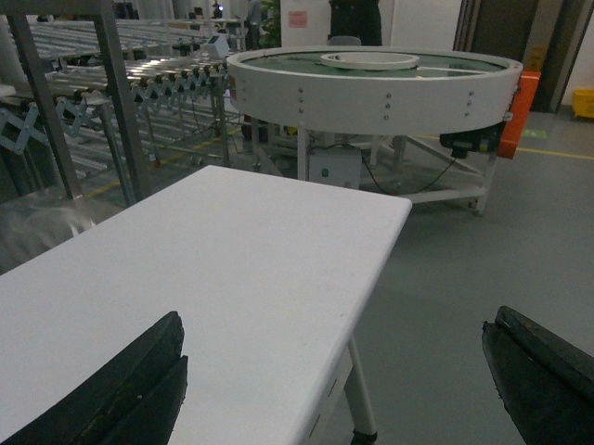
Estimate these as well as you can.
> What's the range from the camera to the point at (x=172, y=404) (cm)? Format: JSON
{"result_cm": 9.5}
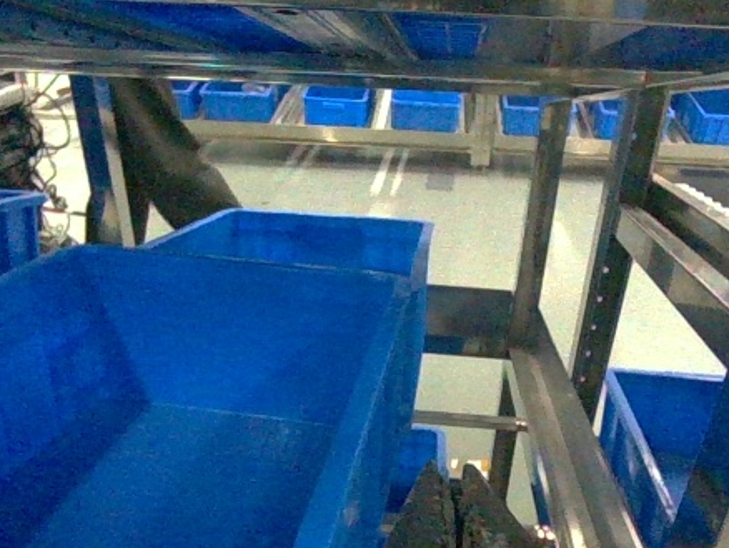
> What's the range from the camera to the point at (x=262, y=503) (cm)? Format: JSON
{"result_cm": 54.1}
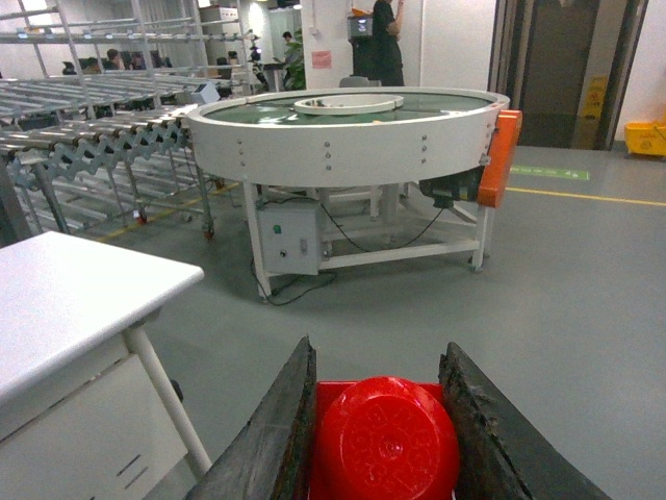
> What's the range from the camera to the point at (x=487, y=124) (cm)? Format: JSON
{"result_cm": 178.5}
